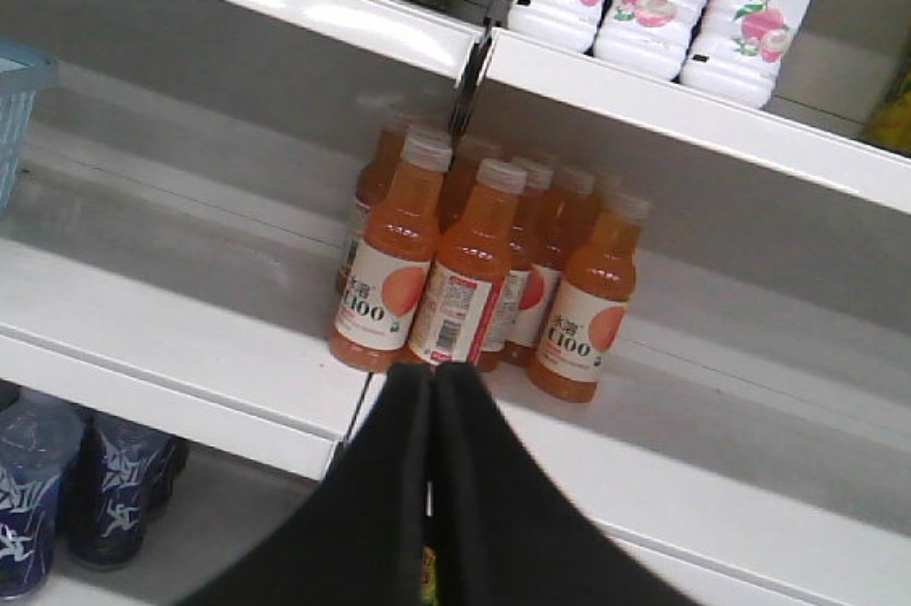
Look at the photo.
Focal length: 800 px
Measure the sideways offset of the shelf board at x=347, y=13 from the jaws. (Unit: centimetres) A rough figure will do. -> Estimate: 5 centimetres left.
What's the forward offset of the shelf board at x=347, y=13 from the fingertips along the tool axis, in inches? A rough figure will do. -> 15 inches ahead.
